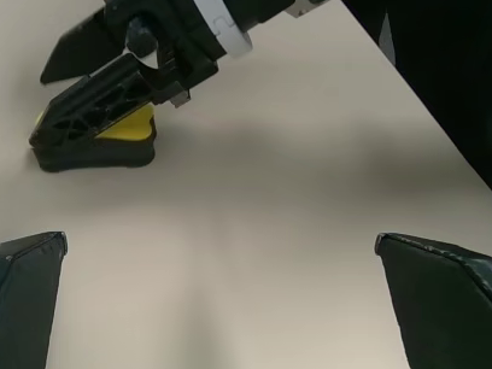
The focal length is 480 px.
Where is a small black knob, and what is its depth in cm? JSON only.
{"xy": [140, 37], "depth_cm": 20.5}
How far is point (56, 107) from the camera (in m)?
0.243
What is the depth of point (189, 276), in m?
0.219
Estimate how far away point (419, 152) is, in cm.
27.5
